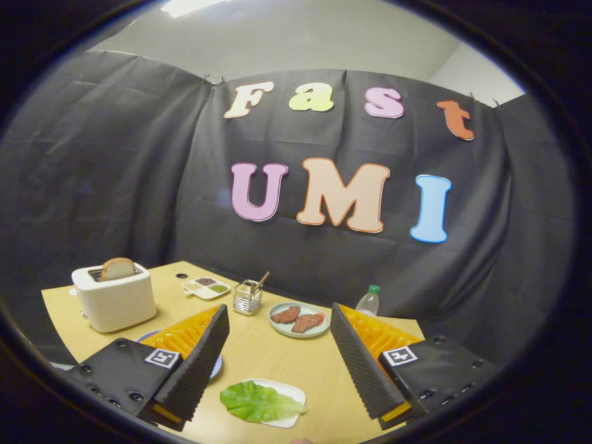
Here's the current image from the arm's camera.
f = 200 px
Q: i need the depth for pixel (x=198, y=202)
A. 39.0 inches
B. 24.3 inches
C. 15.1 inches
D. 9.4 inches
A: A
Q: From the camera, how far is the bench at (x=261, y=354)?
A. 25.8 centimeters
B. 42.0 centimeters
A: B
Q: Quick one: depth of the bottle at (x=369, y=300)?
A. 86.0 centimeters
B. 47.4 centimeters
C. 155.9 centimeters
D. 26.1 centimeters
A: B
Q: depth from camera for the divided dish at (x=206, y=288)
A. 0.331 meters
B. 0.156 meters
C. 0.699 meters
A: C
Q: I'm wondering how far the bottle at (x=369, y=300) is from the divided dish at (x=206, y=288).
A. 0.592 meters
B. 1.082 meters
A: A
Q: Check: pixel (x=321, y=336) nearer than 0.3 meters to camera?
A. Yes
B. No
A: B
